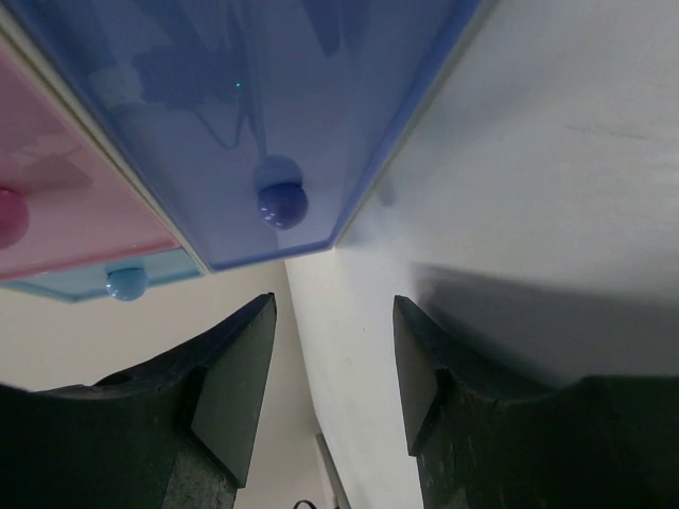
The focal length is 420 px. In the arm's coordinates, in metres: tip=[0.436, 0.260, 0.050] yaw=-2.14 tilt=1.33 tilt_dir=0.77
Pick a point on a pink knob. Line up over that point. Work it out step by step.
Pink knob: pixel (13, 202)
Spot straight below the gripper: (412, 291)
Error right in the image ≈ -0.004 m
Error up in the image ≈ 0.051 m
Image right, in the arm's axes = (cos(yaw), sin(yaw)) = (cos(-2.14), sin(-2.14)) = (-0.539, -0.842)
Image up, in the arm's axes = (-sin(yaw), cos(yaw)) = (0.842, -0.539)
Move = error right × image right + error up × image up = -0.004 × (-0.539, -0.842) + 0.051 × (0.842, -0.539) = (0.045, -0.024) m
Goal = tip + move = (0.436, 0.260) + (0.045, -0.024) = (0.481, 0.236) m
Distance to move = √(0.045² + (-0.024)²) = 0.051 m
Lined up before the move (within 0.02 m)? 0.051 ≥ 0.02, so no
